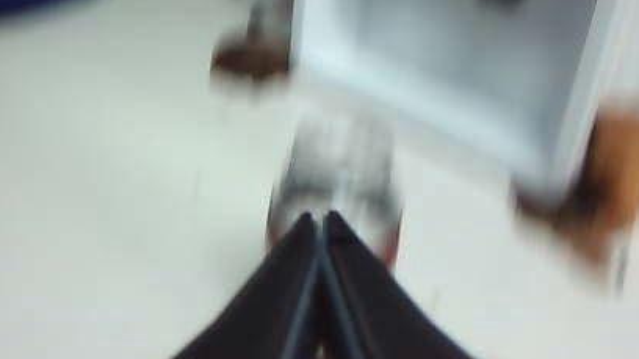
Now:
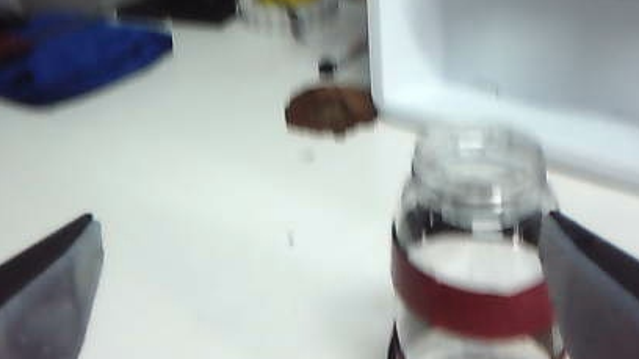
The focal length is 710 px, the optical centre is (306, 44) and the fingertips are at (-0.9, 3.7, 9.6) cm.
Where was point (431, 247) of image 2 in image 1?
[298, 208]
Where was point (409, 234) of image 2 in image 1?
[282, 198]
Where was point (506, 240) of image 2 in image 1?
[357, 207]
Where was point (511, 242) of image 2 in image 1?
[360, 209]
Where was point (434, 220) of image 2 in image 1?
[303, 186]
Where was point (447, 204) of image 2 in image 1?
[315, 175]
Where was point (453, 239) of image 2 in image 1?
[317, 200]
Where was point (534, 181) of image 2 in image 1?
[382, 166]
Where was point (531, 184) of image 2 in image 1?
[381, 167]
